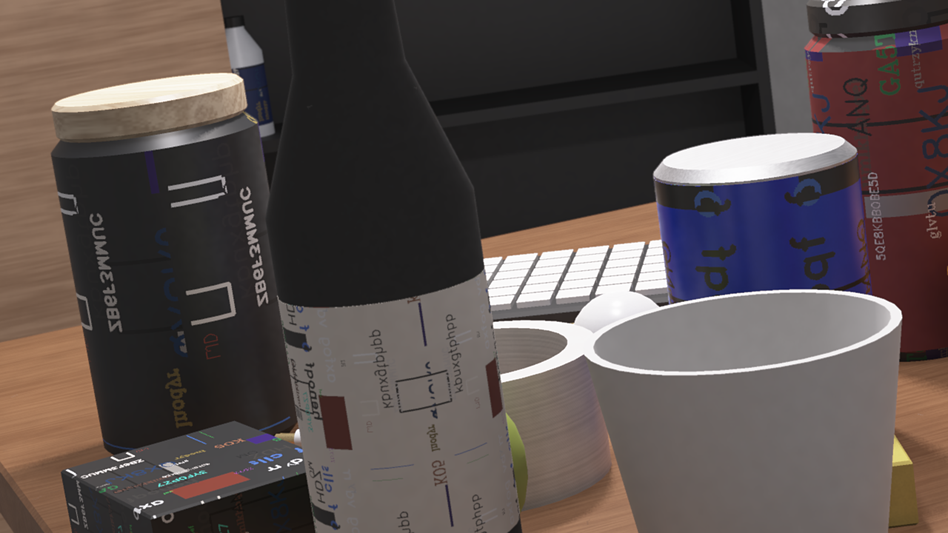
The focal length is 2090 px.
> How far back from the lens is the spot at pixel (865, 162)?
84.3 cm
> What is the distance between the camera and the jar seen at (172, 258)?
83.5 cm
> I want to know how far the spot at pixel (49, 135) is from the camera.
190.7 cm
